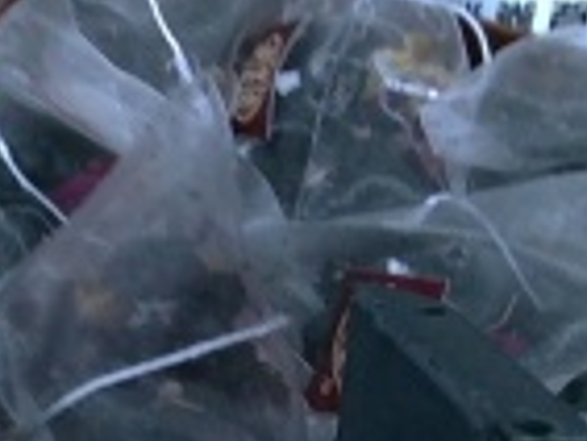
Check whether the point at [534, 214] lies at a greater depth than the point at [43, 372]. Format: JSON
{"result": true}
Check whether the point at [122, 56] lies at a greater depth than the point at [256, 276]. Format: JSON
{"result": true}
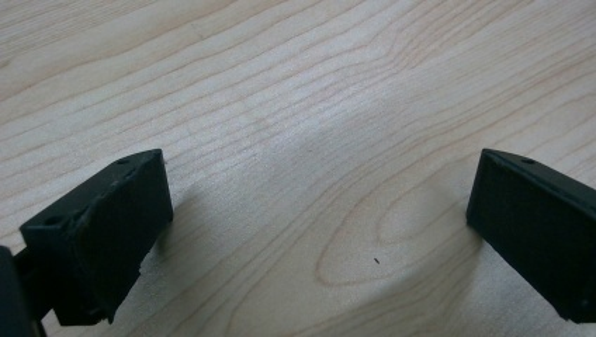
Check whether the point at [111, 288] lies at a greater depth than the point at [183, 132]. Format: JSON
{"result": false}
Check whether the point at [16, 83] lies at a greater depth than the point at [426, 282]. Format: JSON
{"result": true}
